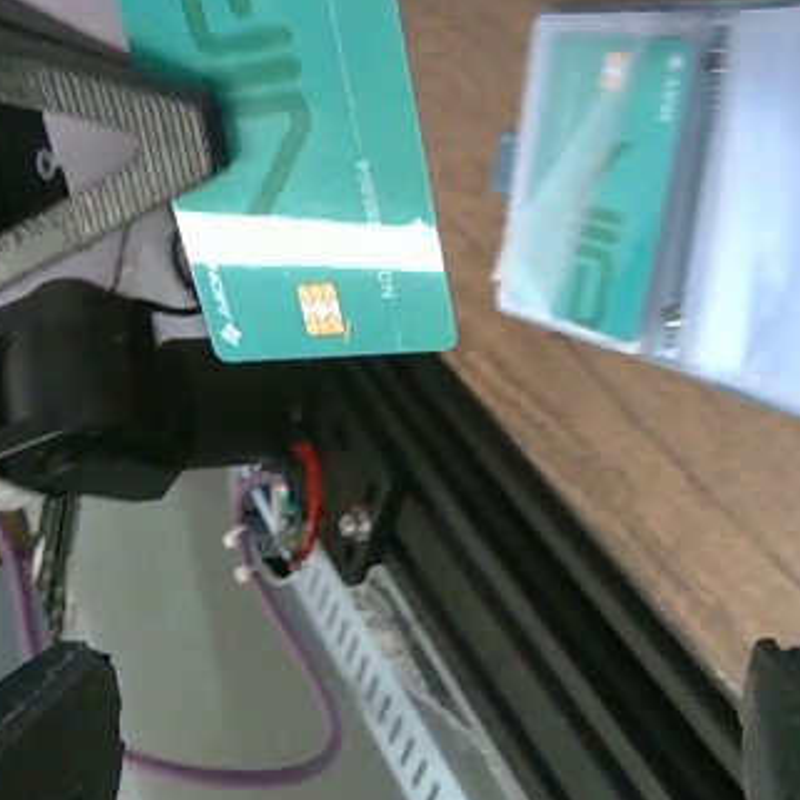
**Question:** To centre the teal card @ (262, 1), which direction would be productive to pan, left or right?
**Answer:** left

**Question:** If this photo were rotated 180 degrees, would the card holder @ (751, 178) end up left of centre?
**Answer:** yes

